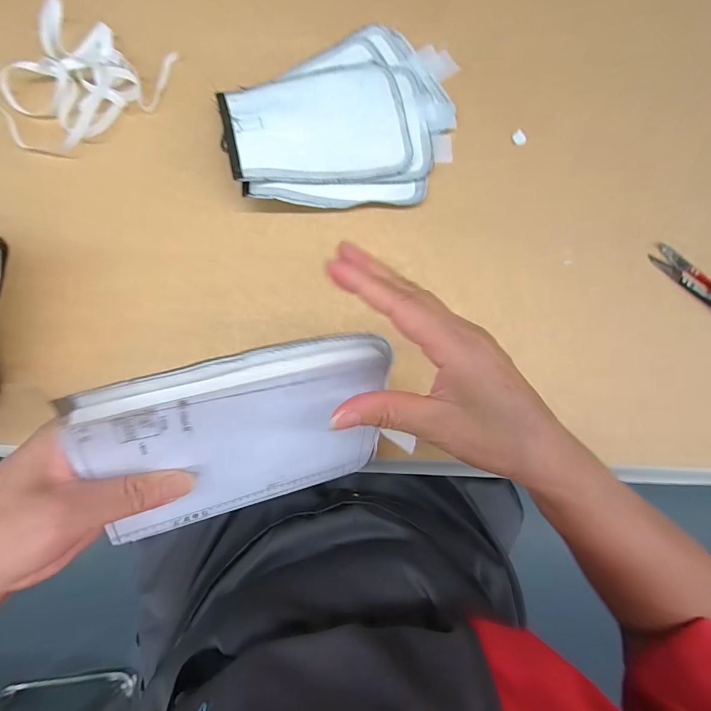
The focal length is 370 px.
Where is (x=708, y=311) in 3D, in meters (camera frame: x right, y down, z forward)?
(0.346, -0.043, 0.364)

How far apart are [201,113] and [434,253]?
291 mm

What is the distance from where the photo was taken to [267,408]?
0.225 metres

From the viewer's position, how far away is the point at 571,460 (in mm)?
204

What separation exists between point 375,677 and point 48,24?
647 mm

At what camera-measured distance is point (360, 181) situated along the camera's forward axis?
0.381 m

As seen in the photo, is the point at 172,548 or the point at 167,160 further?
the point at 172,548

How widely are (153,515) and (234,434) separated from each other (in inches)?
3.06

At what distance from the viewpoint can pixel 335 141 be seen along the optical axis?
1.234ft

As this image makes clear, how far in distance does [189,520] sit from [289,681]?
0.110 metres

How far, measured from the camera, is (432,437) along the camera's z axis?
0.659 feet

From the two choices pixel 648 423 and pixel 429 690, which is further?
pixel 648 423

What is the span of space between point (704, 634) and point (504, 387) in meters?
0.209

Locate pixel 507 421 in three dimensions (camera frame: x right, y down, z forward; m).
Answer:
(0.077, 0.033, 0.188)

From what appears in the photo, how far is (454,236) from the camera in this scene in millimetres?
379

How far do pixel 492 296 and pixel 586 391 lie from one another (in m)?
0.130

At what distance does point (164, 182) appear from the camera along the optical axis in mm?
394

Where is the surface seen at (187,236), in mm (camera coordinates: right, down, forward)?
(-175, -124, 387)

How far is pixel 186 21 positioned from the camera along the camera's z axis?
0.410m

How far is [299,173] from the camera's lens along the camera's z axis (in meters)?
0.367

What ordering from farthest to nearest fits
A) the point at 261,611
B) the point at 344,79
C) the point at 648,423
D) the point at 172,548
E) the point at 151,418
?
1. the point at 172,548
2. the point at 344,79
3. the point at 648,423
4. the point at 261,611
5. the point at 151,418

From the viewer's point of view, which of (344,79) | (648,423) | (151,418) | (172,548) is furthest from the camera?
(172,548)
